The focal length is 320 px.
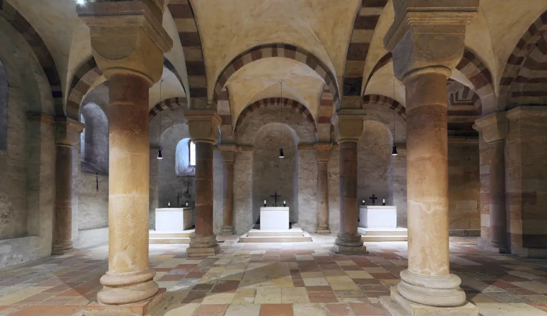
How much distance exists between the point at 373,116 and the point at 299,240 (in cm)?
672

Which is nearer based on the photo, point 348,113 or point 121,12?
point 121,12

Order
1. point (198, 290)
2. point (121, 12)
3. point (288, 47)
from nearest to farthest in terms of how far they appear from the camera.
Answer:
1. point (121, 12)
2. point (198, 290)
3. point (288, 47)

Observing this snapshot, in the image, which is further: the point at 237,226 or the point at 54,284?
the point at 237,226

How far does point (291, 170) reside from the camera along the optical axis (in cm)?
1508

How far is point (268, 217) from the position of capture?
10869mm

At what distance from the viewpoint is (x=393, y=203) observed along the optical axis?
13715 millimetres

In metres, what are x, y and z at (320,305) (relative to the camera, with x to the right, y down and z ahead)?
(0.64, 1.98, 4.21)

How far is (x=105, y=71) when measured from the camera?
4006mm

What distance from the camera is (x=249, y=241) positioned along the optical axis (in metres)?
10.00

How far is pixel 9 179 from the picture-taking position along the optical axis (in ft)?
24.2

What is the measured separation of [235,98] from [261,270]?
7.90m

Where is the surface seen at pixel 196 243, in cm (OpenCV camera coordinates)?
(-193, 214, 791)

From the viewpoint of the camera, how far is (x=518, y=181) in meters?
7.93

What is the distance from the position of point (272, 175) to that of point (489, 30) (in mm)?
9883

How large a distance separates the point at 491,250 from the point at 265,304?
23.8 feet

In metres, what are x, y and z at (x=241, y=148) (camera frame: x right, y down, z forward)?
(-1.38, -0.42, 13.75)

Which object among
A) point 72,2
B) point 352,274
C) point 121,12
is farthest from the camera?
point 72,2

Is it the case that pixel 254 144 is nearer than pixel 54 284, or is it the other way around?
pixel 54 284

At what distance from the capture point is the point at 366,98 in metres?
13.5

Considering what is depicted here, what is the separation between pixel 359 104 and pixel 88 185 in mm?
9190

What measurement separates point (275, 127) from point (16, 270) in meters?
10.5

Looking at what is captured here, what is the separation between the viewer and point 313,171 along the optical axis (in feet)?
45.2
